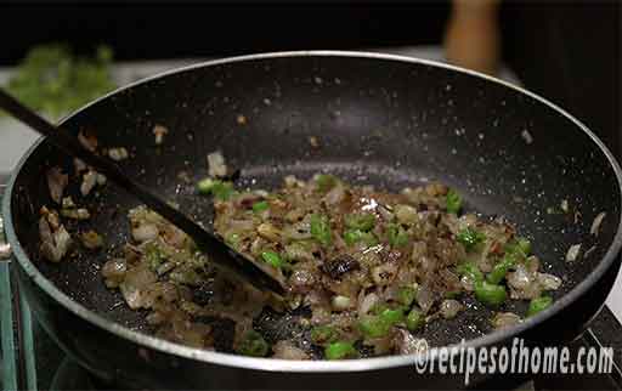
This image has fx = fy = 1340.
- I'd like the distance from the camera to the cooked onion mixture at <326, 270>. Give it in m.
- Estimated at 0.523 metres.
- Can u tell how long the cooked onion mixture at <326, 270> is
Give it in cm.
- I'd guess 19.8 centimetres.
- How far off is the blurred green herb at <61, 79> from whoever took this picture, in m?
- Around 0.833 metres.
